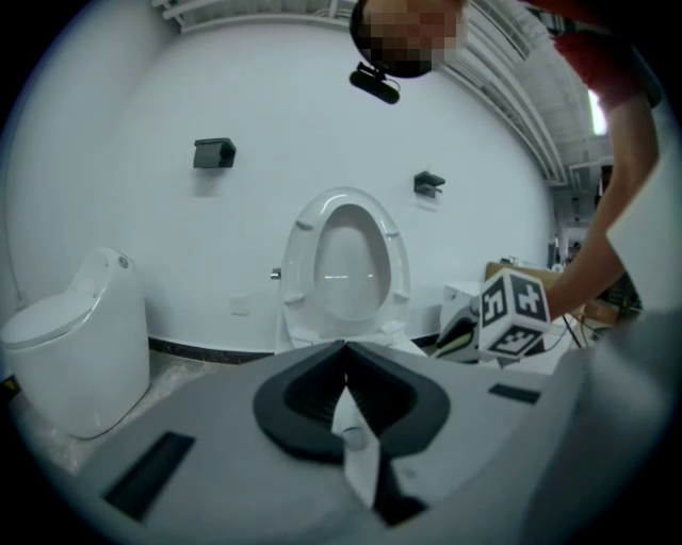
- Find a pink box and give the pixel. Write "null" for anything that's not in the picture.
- null
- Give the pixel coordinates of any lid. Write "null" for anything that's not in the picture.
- (343, 267)
